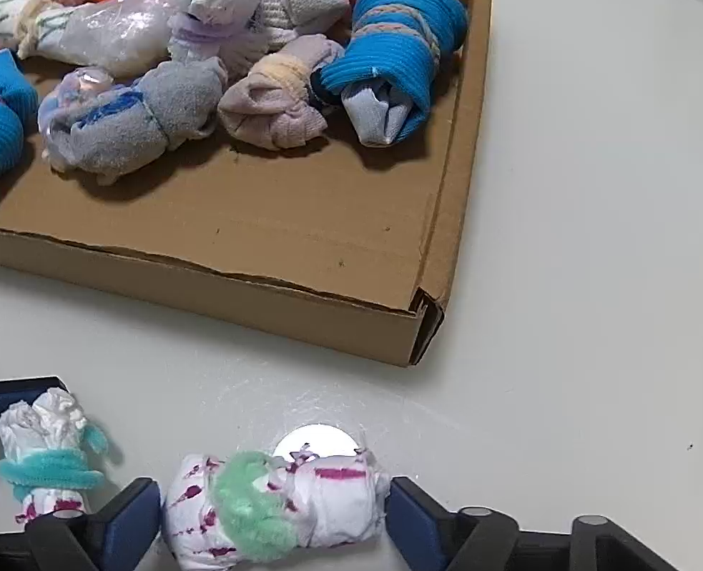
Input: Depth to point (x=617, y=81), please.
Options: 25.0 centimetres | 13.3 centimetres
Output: 25.0 centimetres
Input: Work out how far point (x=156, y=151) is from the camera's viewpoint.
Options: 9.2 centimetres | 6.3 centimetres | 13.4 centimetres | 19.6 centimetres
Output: 19.6 centimetres
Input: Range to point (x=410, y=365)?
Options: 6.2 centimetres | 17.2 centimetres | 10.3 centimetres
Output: 17.2 centimetres
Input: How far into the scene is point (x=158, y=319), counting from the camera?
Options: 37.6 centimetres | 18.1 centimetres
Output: 18.1 centimetres
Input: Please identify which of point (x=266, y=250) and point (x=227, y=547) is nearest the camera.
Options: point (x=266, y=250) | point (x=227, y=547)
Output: point (x=227, y=547)
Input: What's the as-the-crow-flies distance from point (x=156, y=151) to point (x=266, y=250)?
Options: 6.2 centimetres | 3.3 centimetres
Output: 6.2 centimetres
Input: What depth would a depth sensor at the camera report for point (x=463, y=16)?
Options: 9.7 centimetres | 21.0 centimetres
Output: 21.0 centimetres
